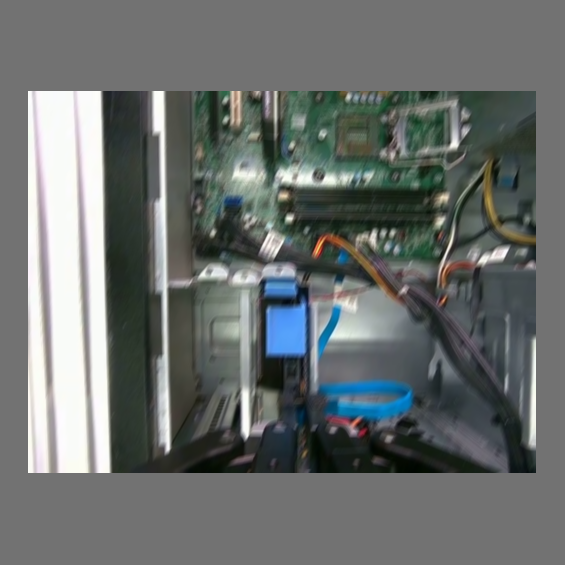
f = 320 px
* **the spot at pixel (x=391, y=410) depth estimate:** 6 inches
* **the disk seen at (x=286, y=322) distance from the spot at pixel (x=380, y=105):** 10 inches
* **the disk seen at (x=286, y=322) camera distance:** 7 inches
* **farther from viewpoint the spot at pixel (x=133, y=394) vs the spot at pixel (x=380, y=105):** the spot at pixel (x=380, y=105)
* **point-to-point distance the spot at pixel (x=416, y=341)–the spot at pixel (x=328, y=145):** 9 inches
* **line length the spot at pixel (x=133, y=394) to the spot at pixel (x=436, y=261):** 12 inches
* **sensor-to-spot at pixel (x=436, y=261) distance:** 12 inches
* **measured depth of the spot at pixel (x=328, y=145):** 12 inches
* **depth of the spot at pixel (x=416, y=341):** 13 inches
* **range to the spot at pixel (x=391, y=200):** 12 inches
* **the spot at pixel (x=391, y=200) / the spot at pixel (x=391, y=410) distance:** 8 inches
